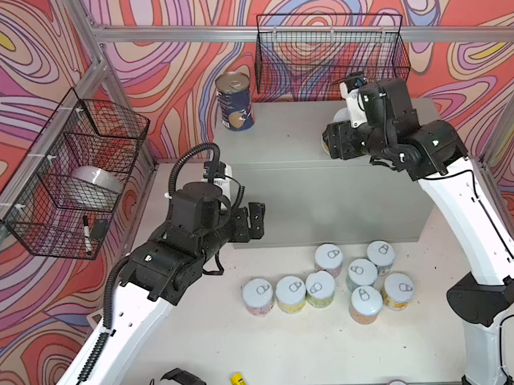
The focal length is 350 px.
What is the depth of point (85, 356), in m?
0.407
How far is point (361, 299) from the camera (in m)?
0.854
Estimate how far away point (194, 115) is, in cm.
113.3
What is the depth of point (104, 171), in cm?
75.0
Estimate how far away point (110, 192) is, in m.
0.728
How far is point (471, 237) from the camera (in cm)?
49.5
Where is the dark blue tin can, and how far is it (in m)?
(233, 88), 0.734 m
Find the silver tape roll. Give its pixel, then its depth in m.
(96, 186), 0.714 m
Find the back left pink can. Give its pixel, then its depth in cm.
(328, 257), 92.9 cm
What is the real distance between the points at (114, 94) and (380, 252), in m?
0.890
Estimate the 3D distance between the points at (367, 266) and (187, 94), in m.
0.735
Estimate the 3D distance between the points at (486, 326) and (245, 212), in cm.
42.7
